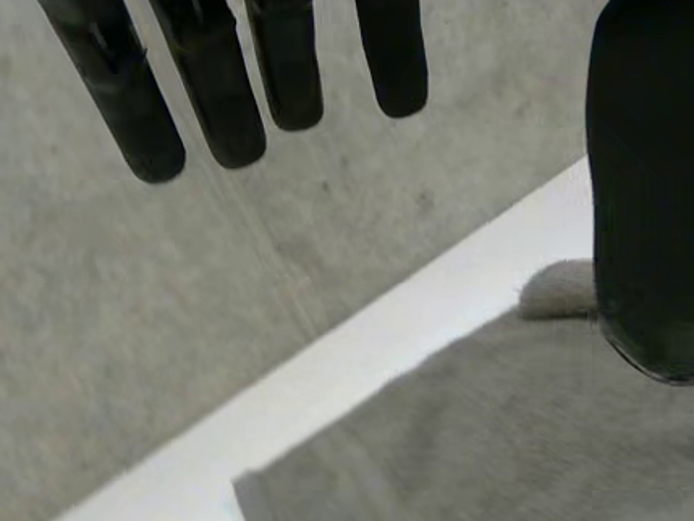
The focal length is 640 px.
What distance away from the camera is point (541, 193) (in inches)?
34.49

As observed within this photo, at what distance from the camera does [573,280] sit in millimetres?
483

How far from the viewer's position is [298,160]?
0.744 meters

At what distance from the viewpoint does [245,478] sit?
554 mm

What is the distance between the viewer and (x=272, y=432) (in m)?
0.612

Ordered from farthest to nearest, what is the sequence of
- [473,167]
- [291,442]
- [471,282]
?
[473,167], [471,282], [291,442]

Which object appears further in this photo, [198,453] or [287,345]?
[287,345]

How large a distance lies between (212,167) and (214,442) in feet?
0.953

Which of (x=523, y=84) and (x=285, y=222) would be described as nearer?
(x=285, y=222)

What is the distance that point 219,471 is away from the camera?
59.3 centimetres

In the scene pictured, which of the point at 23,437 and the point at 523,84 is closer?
the point at 23,437

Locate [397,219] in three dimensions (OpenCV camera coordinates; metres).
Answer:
(0.064, -0.052, 0.803)

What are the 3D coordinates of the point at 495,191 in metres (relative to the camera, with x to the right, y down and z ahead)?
(0.206, -0.095, 0.867)

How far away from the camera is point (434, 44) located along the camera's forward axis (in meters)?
0.814

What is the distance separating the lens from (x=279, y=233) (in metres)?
0.738

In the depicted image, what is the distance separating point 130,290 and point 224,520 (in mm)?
265

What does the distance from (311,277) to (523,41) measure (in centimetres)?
45.2

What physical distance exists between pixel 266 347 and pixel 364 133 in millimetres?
283

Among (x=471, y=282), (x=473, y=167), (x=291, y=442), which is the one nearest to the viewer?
(x=291, y=442)

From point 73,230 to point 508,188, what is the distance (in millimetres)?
552

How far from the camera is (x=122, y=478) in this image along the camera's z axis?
0.667 meters

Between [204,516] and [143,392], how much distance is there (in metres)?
0.187

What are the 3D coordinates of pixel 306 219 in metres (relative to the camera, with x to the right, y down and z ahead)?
(-0.047, -0.049, 0.752)
